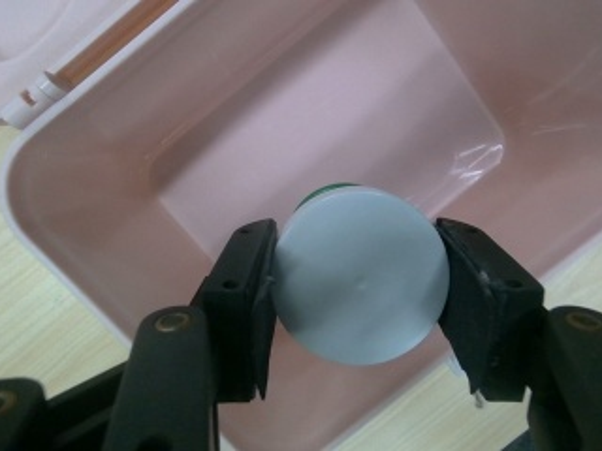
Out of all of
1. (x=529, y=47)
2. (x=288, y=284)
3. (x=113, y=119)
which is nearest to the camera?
(x=288, y=284)

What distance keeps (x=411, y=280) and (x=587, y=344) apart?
35 mm

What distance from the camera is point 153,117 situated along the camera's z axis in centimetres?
21.2

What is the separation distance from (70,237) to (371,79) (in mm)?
191

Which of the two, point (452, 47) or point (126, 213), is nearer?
point (126, 213)

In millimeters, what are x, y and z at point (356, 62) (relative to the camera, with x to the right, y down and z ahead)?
(35, -102, 254)

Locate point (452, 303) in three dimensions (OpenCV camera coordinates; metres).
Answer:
(0.033, 0.017, 0.087)

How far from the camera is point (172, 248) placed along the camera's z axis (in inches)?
9.34

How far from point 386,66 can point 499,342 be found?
0.724 ft

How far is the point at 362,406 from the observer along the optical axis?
6.41 inches

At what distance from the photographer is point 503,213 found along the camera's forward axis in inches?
8.79

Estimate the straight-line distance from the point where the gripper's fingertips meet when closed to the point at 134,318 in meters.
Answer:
0.094

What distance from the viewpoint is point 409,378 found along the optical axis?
0.153m

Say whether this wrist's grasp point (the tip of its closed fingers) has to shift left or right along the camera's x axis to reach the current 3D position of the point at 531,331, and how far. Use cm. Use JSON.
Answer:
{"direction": "right", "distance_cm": 2.7}

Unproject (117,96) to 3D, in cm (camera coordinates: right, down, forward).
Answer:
(-6.9, -4.9, 15.7)

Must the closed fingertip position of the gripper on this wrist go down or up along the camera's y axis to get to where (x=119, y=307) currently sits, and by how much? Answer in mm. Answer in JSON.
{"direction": "down", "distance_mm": 23}

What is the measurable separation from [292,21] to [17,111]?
6.55 inches

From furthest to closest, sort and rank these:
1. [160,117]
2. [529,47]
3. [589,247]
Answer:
1. [160,117]
2. [529,47]
3. [589,247]

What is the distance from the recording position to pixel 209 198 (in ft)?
0.869

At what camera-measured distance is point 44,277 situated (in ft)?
0.883

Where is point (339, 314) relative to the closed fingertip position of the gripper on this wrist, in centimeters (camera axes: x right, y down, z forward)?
(-0.5, 1.2, -2.4)

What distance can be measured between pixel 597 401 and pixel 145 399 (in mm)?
58

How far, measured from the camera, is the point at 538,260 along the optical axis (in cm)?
16.6

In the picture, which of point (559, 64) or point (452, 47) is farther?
point (452, 47)

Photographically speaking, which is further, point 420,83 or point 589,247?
point 420,83

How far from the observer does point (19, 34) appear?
0.246m
